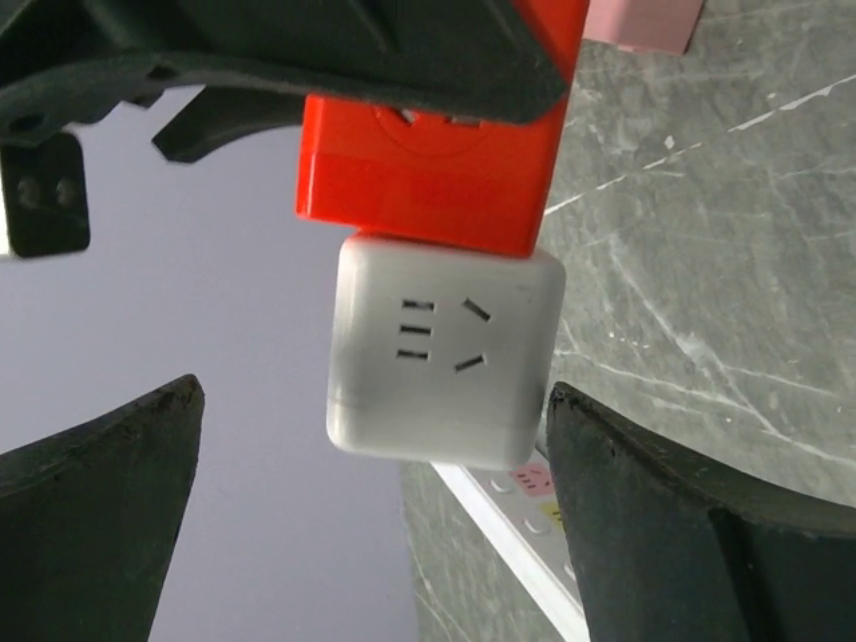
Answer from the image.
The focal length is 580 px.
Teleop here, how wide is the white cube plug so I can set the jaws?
2.2 inches
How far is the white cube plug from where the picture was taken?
5.6 inches
